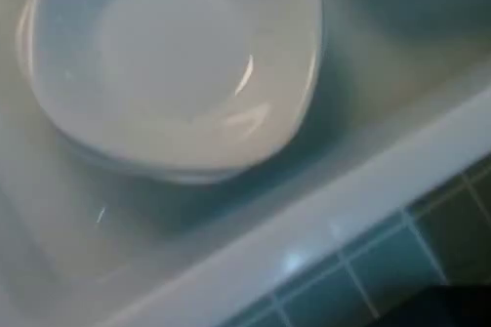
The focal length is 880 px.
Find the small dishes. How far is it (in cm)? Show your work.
Pixel: (173, 34)
Endpoints: (25, 6), (318, 74)
Apparent size = √((318 - 25)² + (74 - 6)²) = 301 px
Real size ≈ 13.1 cm
Distance from the camera = focal length × real size / apparent size = 880 × 13.1 / 301 = 38.3 cm
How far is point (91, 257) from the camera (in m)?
0.40
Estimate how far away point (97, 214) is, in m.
0.41
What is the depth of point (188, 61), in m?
0.42
